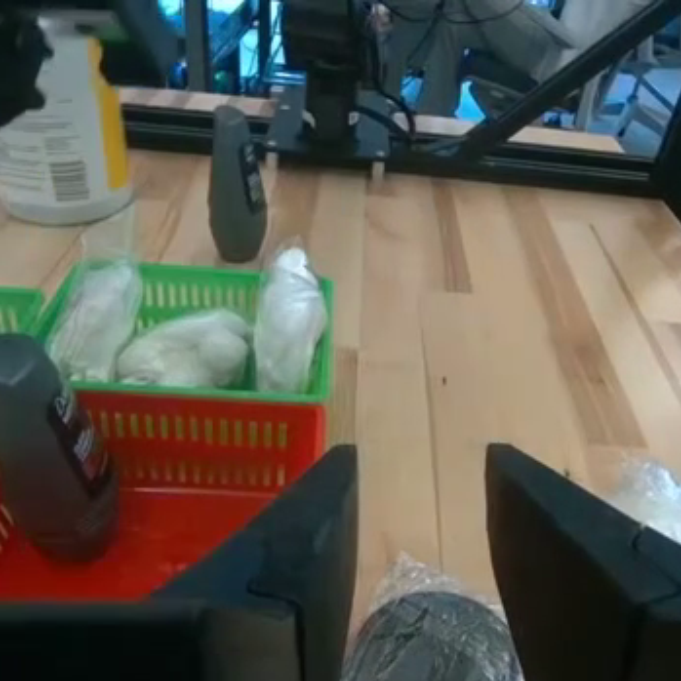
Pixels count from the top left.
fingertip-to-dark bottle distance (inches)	7
